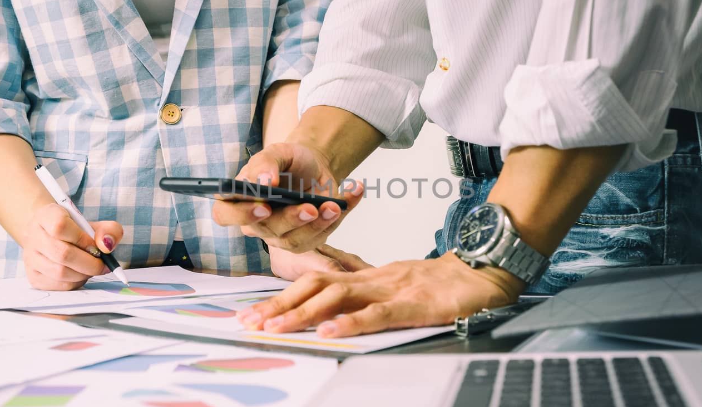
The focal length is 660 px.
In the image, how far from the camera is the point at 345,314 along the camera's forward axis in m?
0.57

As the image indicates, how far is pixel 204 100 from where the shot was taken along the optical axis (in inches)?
39.7

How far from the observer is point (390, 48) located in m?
0.93

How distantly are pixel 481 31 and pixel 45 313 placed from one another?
0.55 meters

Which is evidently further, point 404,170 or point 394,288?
point 404,170

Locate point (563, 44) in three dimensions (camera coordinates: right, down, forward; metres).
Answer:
(0.19, -0.14, 0.59)

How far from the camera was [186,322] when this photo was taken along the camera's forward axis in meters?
0.57

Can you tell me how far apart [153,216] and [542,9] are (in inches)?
25.2

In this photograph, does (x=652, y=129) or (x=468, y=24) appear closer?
(x=652, y=129)

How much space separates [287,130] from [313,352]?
61 centimetres

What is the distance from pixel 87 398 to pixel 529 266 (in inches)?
15.3

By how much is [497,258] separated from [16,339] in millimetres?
407

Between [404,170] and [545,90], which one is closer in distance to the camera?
[545,90]

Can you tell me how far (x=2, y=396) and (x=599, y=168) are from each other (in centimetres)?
51

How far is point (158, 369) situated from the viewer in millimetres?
430

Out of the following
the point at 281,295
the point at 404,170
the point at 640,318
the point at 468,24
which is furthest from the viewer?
the point at 404,170

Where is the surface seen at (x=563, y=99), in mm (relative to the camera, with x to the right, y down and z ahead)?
(185, -90, 569)

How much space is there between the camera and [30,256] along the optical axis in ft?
2.65

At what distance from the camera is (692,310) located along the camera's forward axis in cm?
44

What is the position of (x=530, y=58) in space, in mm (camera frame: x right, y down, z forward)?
(169, -136, 614)

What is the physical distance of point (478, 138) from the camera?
764mm

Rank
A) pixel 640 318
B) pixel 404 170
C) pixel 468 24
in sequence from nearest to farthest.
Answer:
1. pixel 640 318
2. pixel 468 24
3. pixel 404 170

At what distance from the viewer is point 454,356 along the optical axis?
401 mm
